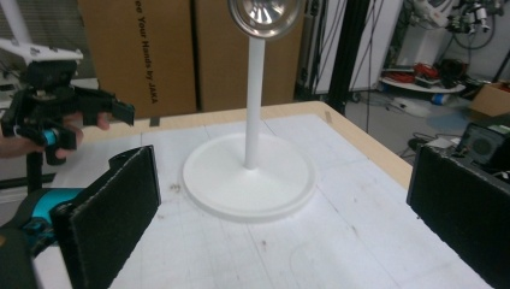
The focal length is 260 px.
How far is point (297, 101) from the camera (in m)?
2.327
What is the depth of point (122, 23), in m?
1.584
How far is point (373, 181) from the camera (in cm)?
41.5
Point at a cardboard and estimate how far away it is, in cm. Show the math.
Location: (137, 30)
Opposite edges: (93, 60), (191, 54)
Apparent span = sqrt((191 - 93)^2 + (60 - 54)^2) = 98 px
Actual span: about 61.5 cm
Distance from the camera = focal length * actual span / apparent span = 260 * 61.5 / 98 = 163.2 cm
